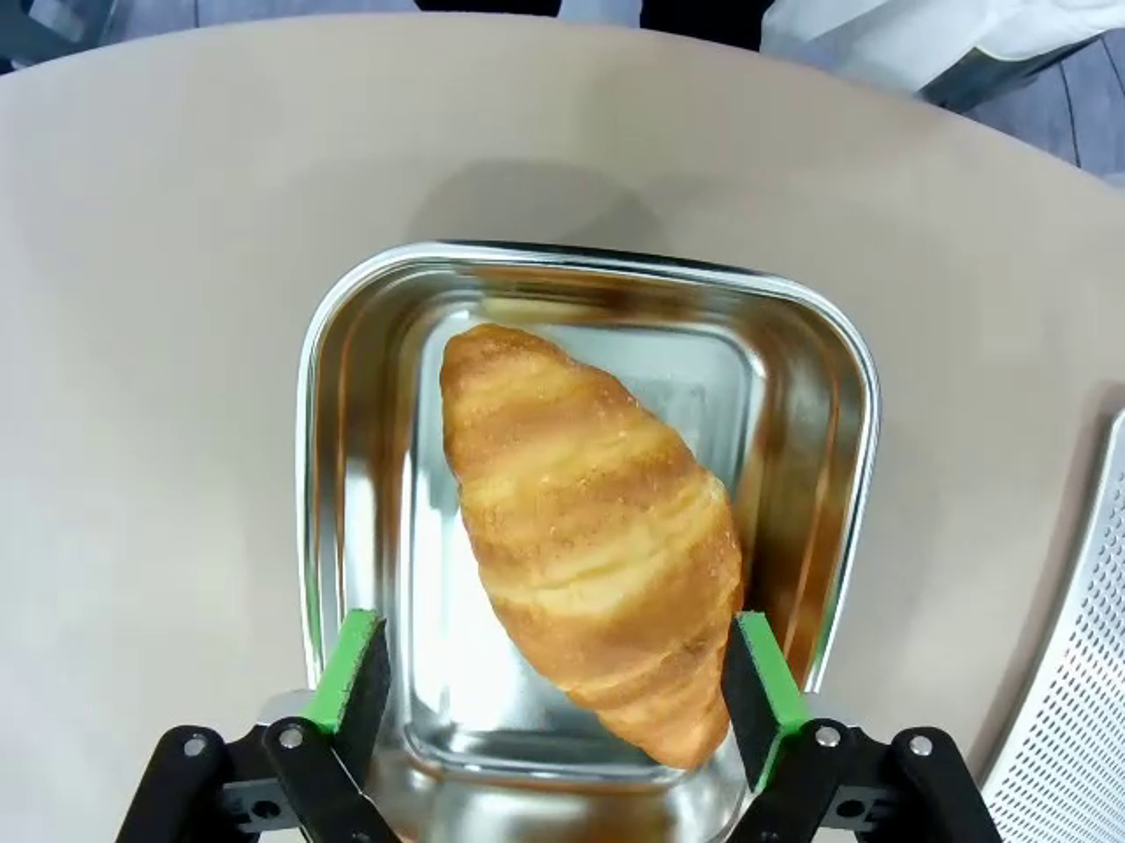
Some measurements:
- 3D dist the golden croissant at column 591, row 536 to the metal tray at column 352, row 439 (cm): 6.4
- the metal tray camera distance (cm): 15.3
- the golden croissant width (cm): 6.3
